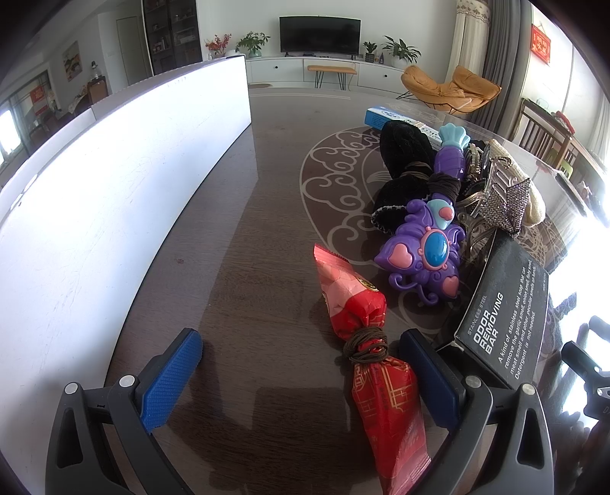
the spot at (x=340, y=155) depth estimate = 222 mm
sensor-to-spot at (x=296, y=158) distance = 218 mm
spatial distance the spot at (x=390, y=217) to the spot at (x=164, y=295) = 151 mm
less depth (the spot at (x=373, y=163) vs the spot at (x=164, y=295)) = the spot at (x=164, y=295)
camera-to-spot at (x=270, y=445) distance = 86 mm
